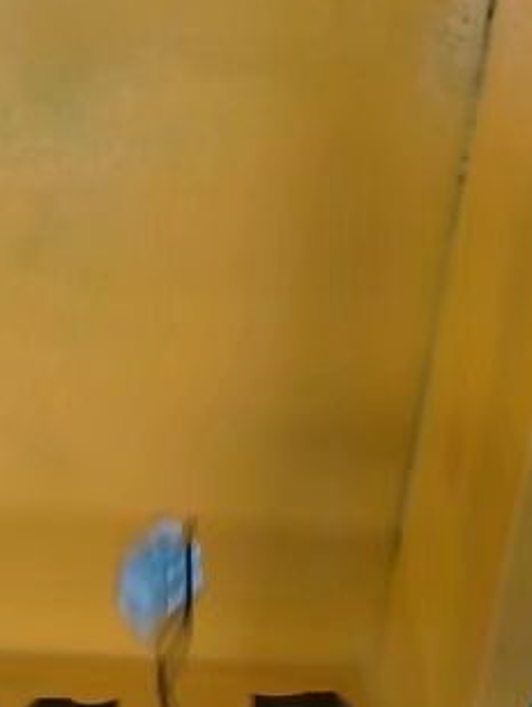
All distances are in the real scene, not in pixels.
Say how far the spot at (392, 150) is from the spot at (210, 164). Answer in a sentence.
The distance is about 55 mm.

Say how far the spot at (49, 275) is from the spot at (346, 323). Answer in a sentence.
The distance is about 93 mm.

Say how far the spot at (321, 192) is from the spot at (374, 141). Answer in a sentence.
The distance is about 22 mm.

The spot at (392, 150) vs the spot at (245, 675): is the first one farther from the camera?
nope

Determine whether the spot at (210, 164) is positioned at a distance of less than 190 mm from the camera.
nope

I'd like the distance from the camera to the spot at (346, 323). Answer in a sentence.
The camera is 288 mm from the spot at (346, 323).

What's the camera depth reading for the spot at (49, 275)? Tell me briefly.
Roughly 270 mm from the viewpoint.

the depth at the spot at (321, 192)? Answer in a sentence.
Its depth is about 274 mm.

